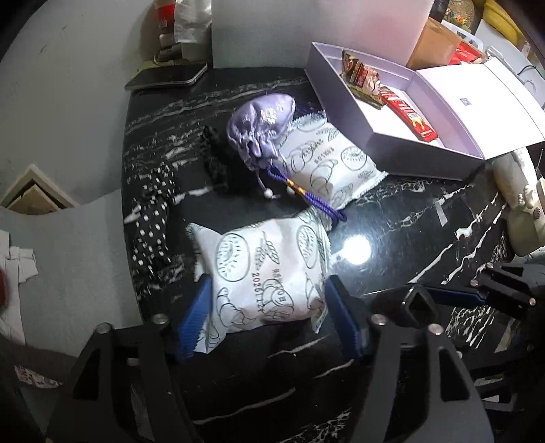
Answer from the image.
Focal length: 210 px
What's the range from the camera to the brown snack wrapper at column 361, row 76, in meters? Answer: Around 0.252 meters
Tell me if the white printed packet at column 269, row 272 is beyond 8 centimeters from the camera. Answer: Yes
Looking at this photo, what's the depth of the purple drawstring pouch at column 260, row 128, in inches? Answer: Around 6.1 inches
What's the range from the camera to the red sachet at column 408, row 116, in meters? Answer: Around 0.273 meters
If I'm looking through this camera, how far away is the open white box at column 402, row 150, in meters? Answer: Around 0.191 meters
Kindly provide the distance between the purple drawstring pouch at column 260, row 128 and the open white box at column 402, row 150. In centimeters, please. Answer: Around 15.8 centimeters
